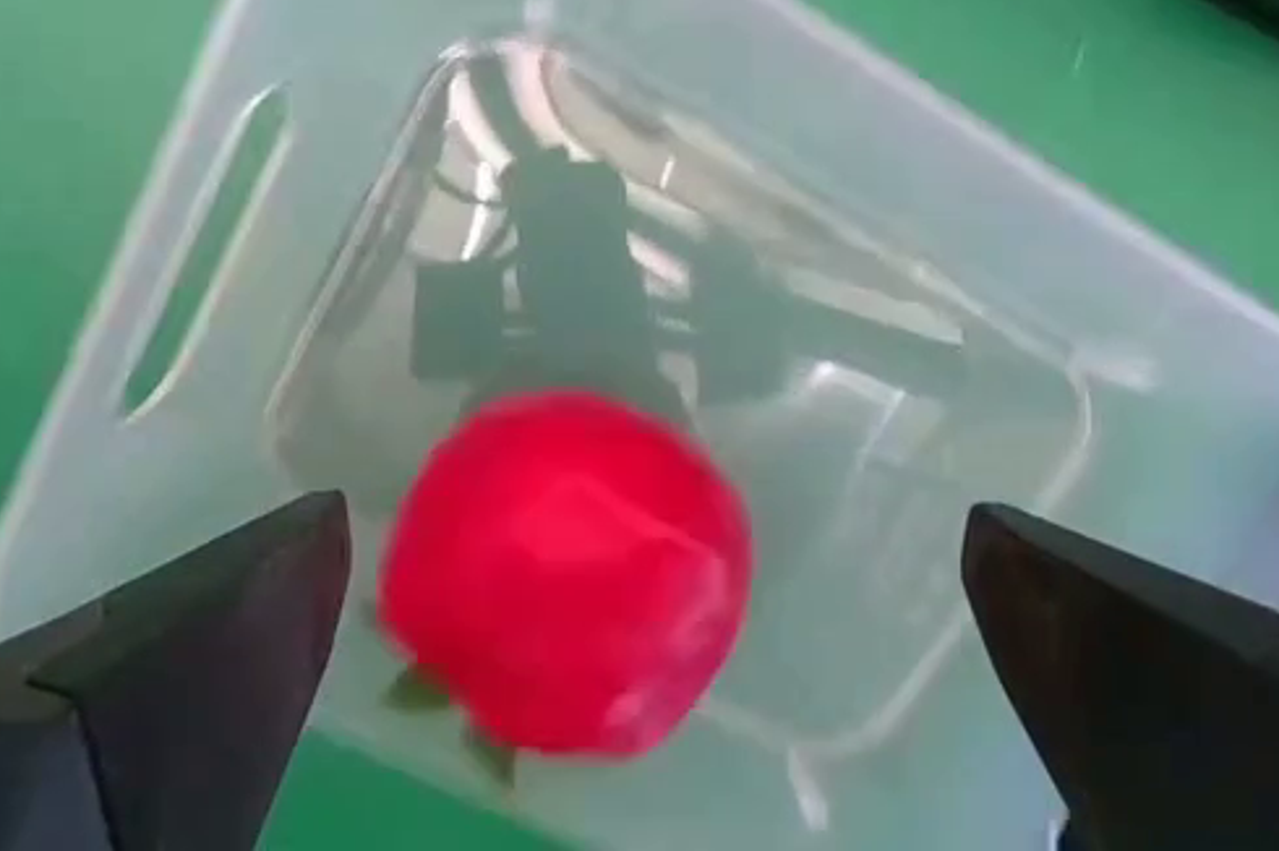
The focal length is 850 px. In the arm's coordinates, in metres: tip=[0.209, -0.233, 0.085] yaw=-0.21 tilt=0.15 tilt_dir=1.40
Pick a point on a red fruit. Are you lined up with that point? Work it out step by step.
Red fruit: at (570, 554)
Going straight down, the gripper lands at: (635, 387)
Offset right in the image ≈ -0.013 m
Offset up in the image ≈ -0.014 m
Image right, in the arm's axes = (cos(yaw), sin(yaw)) = (cos(-0.21), sin(-0.21)) = (0.978, -0.208)
Image up, in the arm's axes = (-sin(yaw), cos(yaw)) = (0.208, 0.978)
Move = offset right * image right + offset up * image up = -0.013 * (0.978, -0.208) + (-0.014) * (0.208, 0.978) = (-0.016, -0.011) m
New position = tip + move = (0.209, -0.233) + (-0.016, -0.011) = (0.193, -0.244) m
Length of the move = sqrt((-0.016)^2 + (-0.011)^2) = 0.019 m
Lined up (within 0.02 m)? 0.019 < 0.02, so yes
